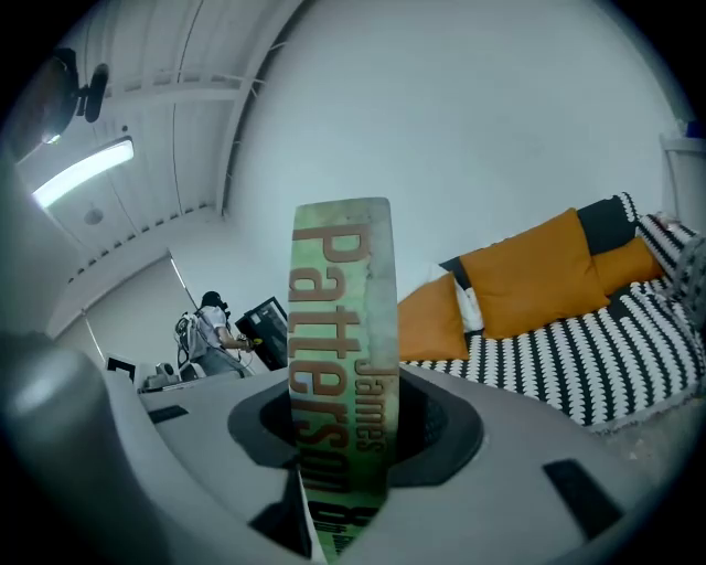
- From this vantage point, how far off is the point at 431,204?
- Maybe 759mm.
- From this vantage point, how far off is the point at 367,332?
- Maybe 62mm.
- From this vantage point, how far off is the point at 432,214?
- Maybe 779mm.
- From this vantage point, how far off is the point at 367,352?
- Maybe 61mm.
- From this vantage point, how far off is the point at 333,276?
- Maybe 66mm.
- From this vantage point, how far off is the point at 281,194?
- Maybe 1359mm.
